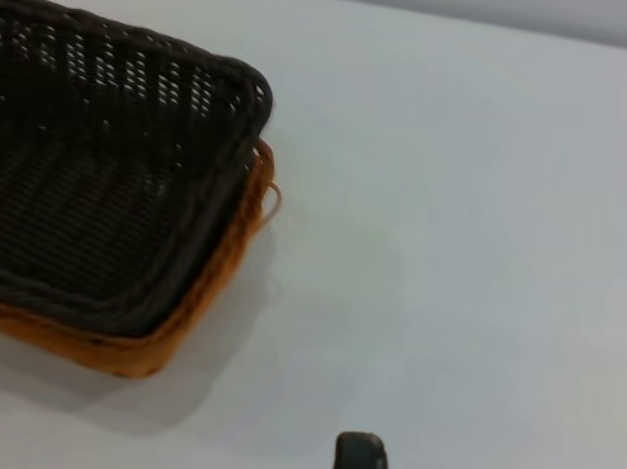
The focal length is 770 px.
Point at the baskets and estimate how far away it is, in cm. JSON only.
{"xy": [55, 218], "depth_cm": 58.0}
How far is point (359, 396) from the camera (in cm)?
52.6
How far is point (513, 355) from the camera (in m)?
0.553
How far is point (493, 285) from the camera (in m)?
0.585
